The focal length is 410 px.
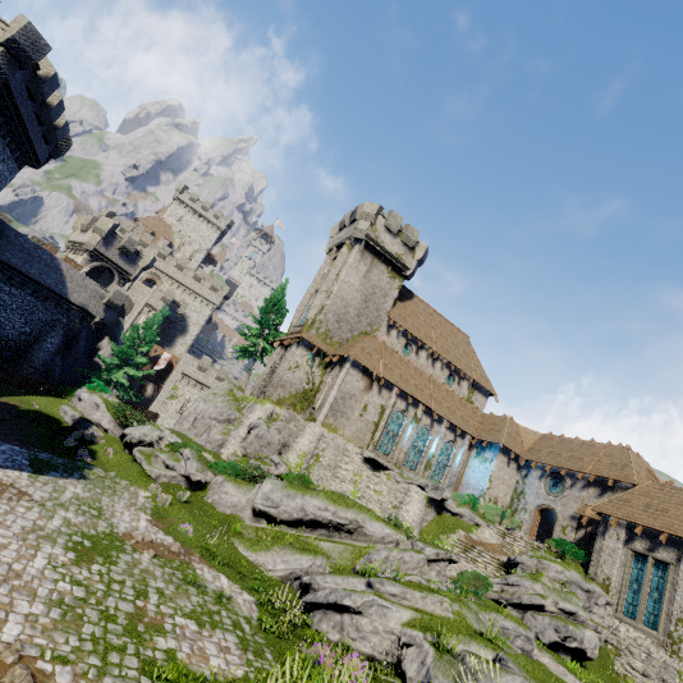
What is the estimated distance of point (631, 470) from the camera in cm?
2940

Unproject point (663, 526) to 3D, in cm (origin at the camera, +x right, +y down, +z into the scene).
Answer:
(1800, 1028, 2346)

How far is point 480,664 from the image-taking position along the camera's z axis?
11283 millimetres

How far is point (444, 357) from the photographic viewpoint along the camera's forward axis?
131 ft

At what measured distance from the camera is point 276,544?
58.7 ft

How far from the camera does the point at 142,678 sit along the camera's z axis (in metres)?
7.66

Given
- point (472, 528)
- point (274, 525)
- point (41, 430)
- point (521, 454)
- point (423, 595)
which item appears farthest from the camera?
point (521, 454)

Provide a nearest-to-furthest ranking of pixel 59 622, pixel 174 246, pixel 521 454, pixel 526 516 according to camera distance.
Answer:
pixel 59 622 → pixel 526 516 → pixel 521 454 → pixel 174 246

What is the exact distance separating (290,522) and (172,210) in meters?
70.5

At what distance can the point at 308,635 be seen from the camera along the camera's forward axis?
1275cm

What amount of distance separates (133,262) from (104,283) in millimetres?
4043

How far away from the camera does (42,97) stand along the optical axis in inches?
871

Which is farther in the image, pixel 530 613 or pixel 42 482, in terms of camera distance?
pixel 530 613

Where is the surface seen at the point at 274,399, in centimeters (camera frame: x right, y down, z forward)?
(-527, 449, 3235)

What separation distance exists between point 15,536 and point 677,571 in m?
29.4

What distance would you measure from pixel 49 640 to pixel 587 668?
23845 mm

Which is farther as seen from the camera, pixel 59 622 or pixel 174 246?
pixel 174 246

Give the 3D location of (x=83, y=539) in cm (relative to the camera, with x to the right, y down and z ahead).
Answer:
(-730, 556, 1183)

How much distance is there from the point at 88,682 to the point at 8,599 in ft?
7.96

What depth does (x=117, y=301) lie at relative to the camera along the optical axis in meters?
38.8

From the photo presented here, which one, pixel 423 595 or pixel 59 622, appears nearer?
pixel 59 622

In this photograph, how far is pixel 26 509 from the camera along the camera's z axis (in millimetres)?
11763

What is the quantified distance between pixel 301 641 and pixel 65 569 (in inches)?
258
